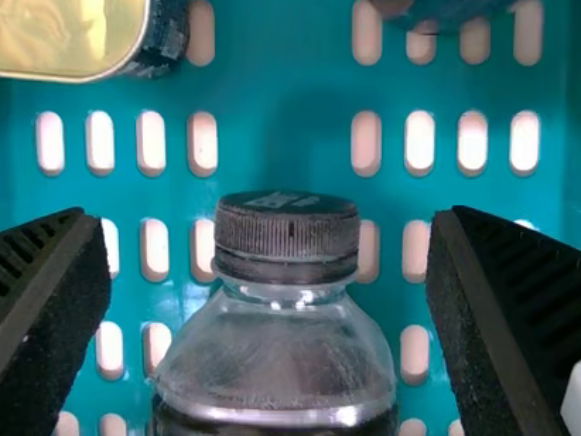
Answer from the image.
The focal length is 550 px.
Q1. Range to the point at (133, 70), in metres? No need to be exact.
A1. 0.15

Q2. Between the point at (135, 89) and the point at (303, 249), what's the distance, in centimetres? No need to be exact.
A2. 9

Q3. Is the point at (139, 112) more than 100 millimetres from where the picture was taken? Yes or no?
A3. yes

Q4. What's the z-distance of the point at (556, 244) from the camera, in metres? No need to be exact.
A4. 0.10

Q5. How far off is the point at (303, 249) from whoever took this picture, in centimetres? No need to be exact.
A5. 14

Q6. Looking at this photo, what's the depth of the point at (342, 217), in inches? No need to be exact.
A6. 5

